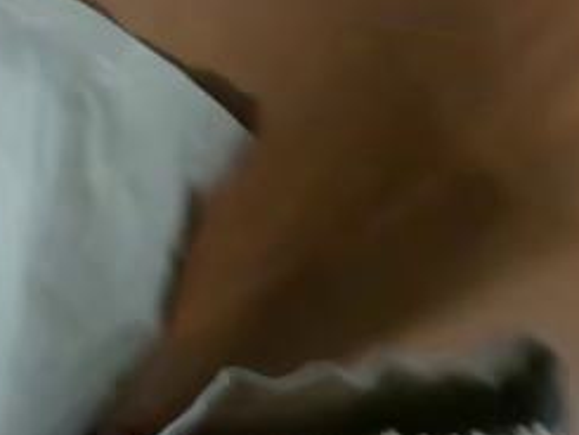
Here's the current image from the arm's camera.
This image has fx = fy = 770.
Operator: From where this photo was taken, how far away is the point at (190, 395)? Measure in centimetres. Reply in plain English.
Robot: The point at (190, 395) has a depth from the camera of 39.0 centimeters.
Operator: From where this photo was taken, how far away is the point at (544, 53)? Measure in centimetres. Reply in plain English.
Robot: The point at (544, 53) has a depth from the camera of 34.4 centimeters.
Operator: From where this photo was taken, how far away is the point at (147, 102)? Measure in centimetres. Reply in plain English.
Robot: The point at (147, 102) has a depth from the camera of 41.1 centimeters.
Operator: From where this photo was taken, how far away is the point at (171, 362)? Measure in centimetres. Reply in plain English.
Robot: The point at (171, 362) has a depth from the camera of 39.5 centimeters.
